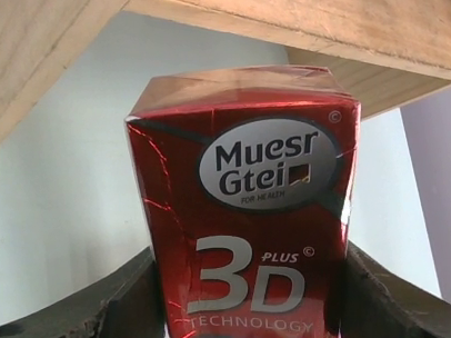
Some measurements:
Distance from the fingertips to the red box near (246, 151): five centimetres.
